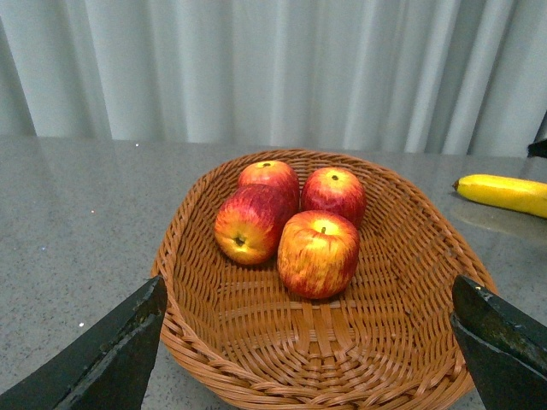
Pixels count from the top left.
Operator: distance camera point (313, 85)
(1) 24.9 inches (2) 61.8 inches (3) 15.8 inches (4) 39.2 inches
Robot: (1)
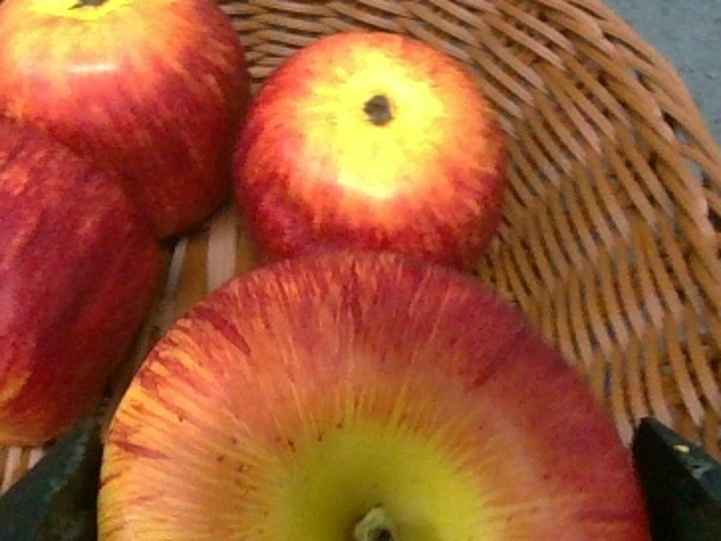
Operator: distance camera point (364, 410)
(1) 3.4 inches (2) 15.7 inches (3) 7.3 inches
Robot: (1)
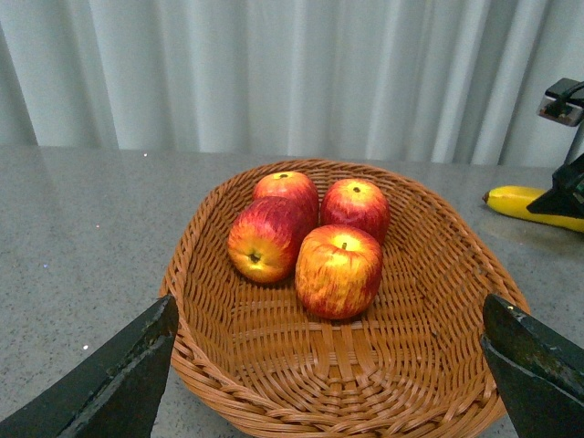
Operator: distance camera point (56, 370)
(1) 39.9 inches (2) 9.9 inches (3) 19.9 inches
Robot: (2)
